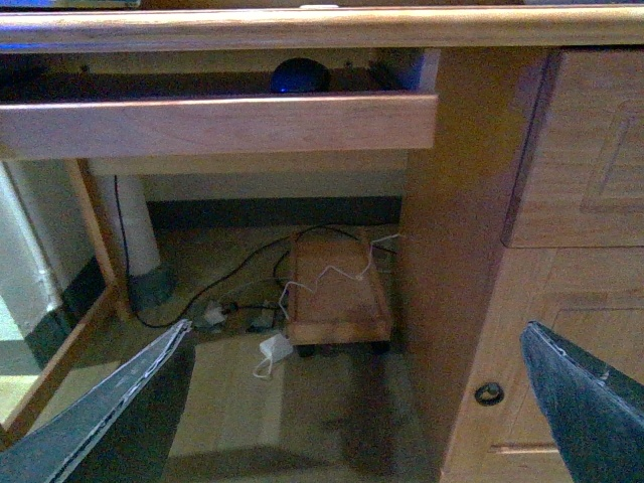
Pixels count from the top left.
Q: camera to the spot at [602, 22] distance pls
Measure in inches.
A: Roughly 12.3 inches.
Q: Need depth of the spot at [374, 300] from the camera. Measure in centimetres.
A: Around 104.6 centimetres.
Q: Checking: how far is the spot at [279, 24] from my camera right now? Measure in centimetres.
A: About 29.9 centimetres.
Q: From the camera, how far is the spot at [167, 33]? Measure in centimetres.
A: 30.1 centimetres or so.
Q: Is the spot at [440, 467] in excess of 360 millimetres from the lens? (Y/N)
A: Y
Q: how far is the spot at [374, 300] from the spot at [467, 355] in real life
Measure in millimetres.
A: Approximately 500 millimetres.
